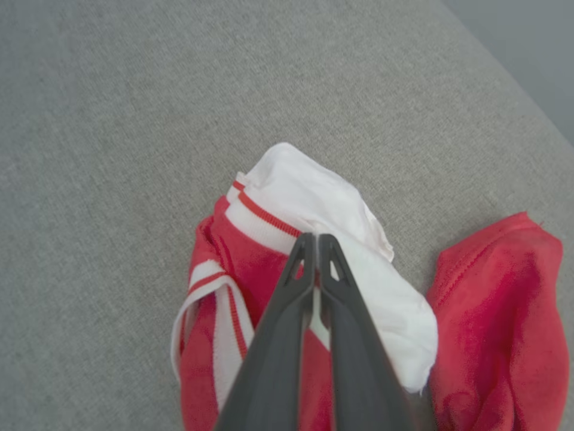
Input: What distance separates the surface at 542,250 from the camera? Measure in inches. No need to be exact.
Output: 5in
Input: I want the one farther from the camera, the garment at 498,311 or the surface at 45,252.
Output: the surface at 45,252
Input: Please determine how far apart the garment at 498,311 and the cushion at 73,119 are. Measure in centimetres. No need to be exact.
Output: 25cm
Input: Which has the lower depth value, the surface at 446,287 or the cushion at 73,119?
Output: the surface at 446,287
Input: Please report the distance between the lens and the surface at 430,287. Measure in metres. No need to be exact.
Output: 0.15m
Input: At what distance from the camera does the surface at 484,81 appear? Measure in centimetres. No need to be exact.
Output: 19cm
